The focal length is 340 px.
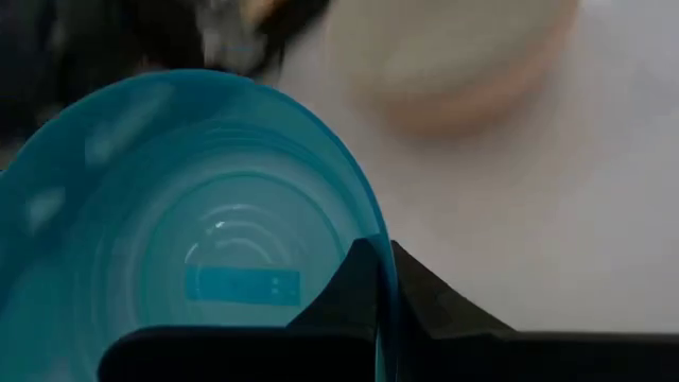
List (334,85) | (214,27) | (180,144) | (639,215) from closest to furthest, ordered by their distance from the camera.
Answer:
(180,144) < (639,215) < (334,85) < (214,27)

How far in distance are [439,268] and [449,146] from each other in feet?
0.30

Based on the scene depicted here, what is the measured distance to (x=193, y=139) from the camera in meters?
0.14

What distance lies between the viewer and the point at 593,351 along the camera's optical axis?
0.113 ft

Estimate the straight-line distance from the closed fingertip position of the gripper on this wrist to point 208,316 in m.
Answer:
0.08

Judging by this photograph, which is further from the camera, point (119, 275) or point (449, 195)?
point (449, 195)

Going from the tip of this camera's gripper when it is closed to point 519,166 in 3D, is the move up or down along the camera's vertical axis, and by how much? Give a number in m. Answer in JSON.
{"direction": "up", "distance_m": 0.036}

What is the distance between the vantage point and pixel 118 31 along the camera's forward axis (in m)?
0.30

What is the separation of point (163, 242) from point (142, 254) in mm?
11

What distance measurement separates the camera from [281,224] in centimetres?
13.7

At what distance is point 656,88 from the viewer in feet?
0.67

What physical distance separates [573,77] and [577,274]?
0.13 meters

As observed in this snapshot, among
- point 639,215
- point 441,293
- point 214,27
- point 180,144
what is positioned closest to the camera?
point 441,293

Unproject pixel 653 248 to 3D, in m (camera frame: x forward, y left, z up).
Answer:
(0.175, -0.160, -0.029)

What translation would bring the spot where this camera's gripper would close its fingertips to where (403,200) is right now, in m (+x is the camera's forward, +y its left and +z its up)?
(0.141, -0.035, 0.013)

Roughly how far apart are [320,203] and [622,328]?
161 millimetres

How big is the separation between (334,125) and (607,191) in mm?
208

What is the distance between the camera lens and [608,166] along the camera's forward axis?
7.85 inches

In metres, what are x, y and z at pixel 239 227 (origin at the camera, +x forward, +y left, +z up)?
(0.140, 0.041, -0.014)

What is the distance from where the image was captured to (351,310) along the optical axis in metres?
0.06

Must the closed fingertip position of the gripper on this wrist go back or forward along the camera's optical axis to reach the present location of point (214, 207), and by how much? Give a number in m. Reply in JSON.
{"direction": "forward", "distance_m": 0.033}

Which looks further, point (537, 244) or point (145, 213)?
point (537, 244)

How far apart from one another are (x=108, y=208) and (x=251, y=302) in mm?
74

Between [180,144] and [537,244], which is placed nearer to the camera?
[180,144]

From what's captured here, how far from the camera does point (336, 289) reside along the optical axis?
0.232 feet

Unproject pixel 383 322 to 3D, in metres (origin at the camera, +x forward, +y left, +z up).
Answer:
(0.087, -0.011, -0.033)

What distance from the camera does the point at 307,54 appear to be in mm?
383
